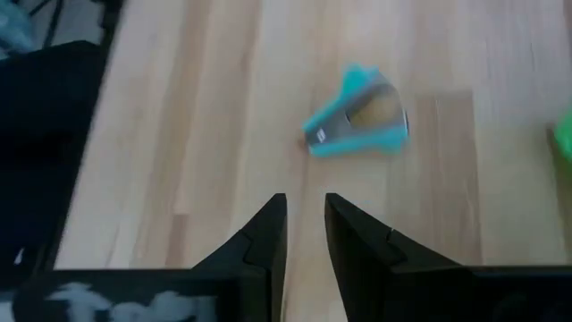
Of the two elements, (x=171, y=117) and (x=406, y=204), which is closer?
(x=406, y=204)

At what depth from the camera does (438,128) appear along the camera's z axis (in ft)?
0.513

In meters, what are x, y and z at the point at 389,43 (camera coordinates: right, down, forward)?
(0.064, -0.071, 0.177)

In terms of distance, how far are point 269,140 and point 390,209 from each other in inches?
3.23

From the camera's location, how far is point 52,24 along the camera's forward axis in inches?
62.05

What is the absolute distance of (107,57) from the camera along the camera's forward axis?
0.253m

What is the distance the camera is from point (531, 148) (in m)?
0.140

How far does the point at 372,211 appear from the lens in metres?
0.156

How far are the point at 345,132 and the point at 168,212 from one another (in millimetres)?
126

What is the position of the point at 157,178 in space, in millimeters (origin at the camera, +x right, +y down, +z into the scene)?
(-89, 13, 205)

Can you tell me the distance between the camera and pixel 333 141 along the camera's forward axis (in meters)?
0.162

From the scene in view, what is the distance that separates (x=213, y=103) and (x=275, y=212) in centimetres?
13.7

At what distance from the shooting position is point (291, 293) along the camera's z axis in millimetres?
159

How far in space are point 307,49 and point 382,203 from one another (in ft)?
0.360

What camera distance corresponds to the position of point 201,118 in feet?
0.676

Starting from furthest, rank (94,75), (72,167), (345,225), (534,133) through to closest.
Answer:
1. (94,75)
2. (72,167)
3. (534,133)
4. (345,225)

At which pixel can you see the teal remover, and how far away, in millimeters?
(357,114), 171 millimeters
